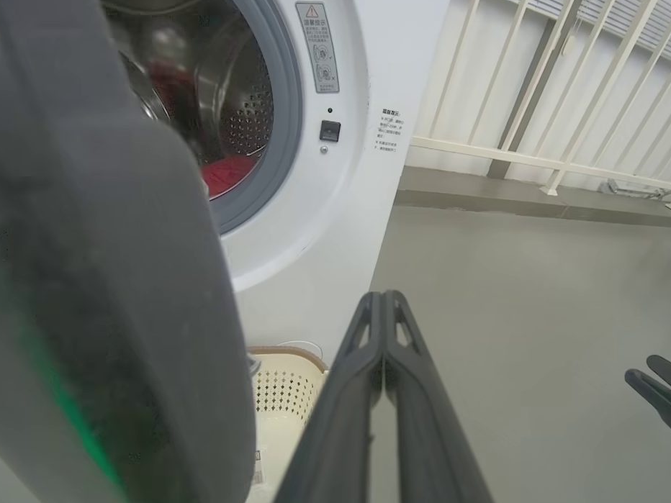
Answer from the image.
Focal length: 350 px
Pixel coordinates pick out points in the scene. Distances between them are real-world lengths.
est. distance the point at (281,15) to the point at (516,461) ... 0.764 metres
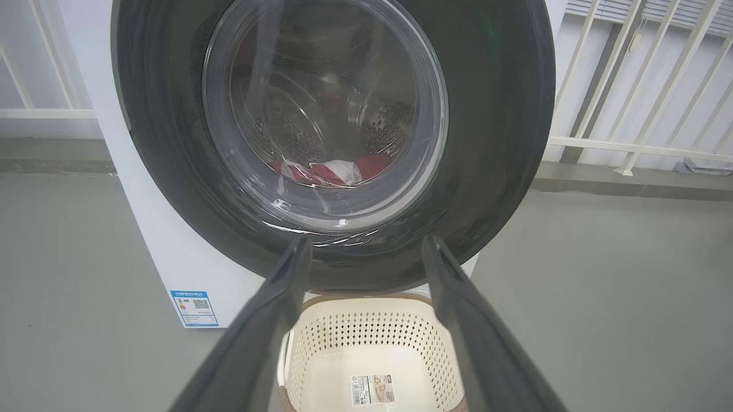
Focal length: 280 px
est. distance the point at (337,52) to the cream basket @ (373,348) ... 0.571 metres
